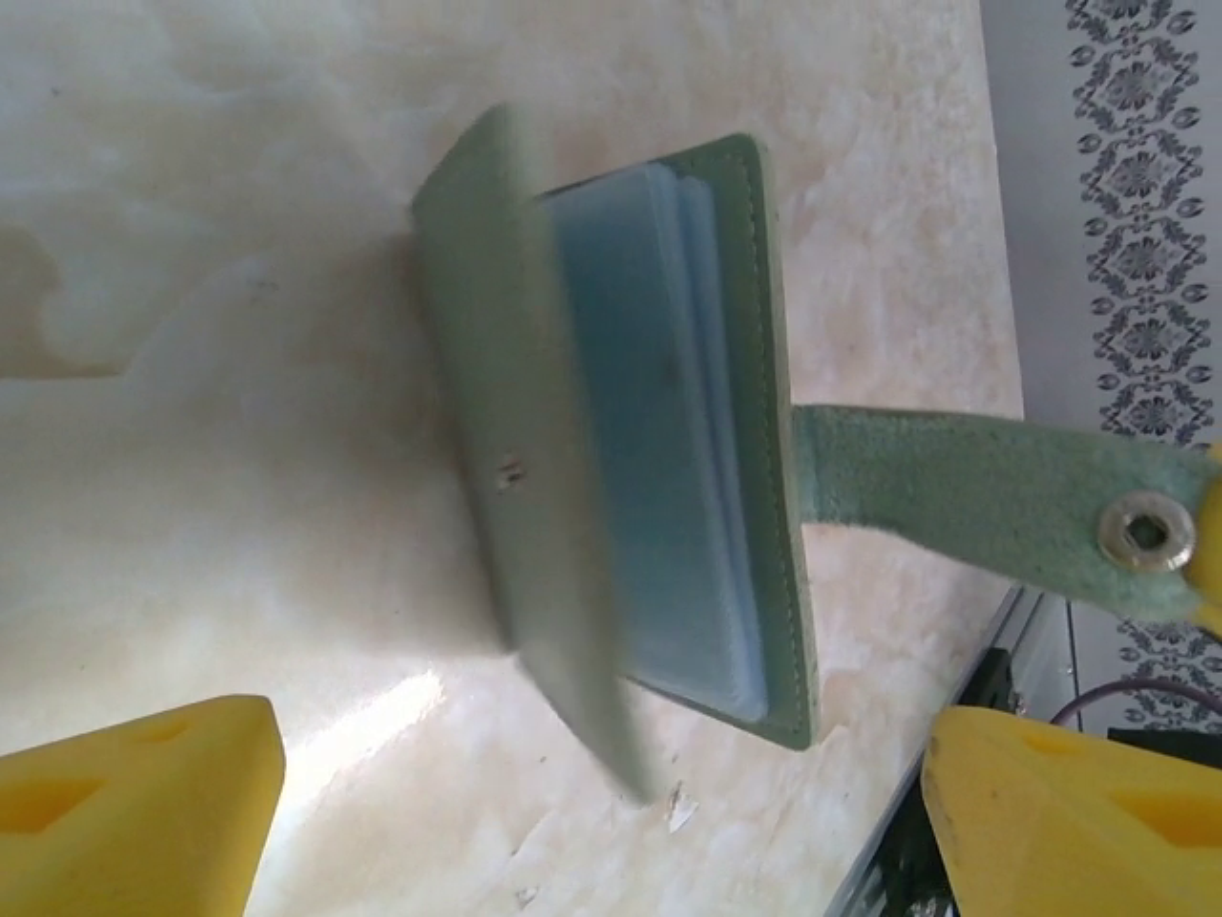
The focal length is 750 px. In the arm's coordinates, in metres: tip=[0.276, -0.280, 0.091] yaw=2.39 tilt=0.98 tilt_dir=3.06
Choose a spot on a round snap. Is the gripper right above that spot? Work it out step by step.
Round snap: pixel (1150, 530)
Going straight down, the gripper lands at: (299, 664)
Gap right in the image ≈ 0.040 m
Gap up in the image ≈ 0.026 m
Image right, in the arm's axes = (cos(yaw), sin(yaw)) = (cos(2.39), sin(2.39)) = (-0.731, 0.683)
Image up, in the arm's axes = (-sin(yaw), cos(yaw)) = (-0.683, -0.731)
Move = gap right × image right + gap up × image up = 0.040 × (-0.731, 0.683) + 0.026 × (-0.683, -0.731) = (-0.047, 0.008) m
Target = tip + move = (0.276, -0.280) + (-0.047, 0.008) = (0.229, -0.272) m
Length of the move = √((-0.047)² + 0.008²) = 0.048 m
Lined up (within 0.02 m)? 0.048 ≥ 0.02, so no
